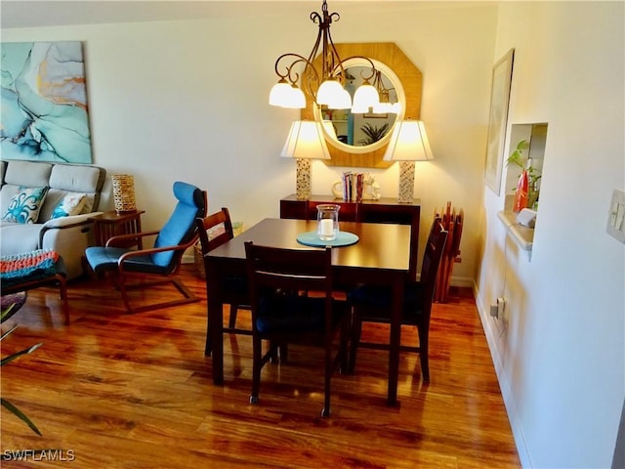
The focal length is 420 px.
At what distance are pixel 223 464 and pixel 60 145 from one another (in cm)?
397

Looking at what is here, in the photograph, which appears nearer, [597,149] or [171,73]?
[597,149]

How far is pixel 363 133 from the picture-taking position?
3789mm

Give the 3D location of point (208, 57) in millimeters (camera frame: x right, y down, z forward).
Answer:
(-963, -1640, 3930)

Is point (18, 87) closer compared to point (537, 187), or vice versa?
point (537, 187)

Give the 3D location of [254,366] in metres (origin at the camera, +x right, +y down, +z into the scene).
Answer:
(-0.30, 0.67, 2.16)

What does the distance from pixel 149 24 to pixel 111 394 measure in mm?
3331

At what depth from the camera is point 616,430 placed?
3.37 ft

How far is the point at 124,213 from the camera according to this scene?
161 inches

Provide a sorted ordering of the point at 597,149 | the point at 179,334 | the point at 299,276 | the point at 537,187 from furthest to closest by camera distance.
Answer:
the point at 179,334 > the point at 537,187 > the point at 299,276 > the point at 597,149

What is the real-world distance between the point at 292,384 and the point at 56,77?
12.9 ft

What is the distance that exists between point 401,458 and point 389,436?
0.46 feet

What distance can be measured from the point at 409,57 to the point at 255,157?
1.63 metres

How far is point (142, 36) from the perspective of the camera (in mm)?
4023

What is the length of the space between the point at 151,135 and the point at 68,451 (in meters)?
3.12

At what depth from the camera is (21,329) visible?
9.76ft

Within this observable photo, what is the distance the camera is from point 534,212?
6.78 ft

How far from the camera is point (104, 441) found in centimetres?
191

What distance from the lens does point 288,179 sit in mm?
4027

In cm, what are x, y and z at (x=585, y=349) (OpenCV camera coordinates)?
(80, 33, 124)

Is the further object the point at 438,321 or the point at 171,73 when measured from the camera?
the point at 171,73

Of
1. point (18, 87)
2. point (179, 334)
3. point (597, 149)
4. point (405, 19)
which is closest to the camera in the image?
point (597, 149)

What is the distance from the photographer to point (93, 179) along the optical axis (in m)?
4.18
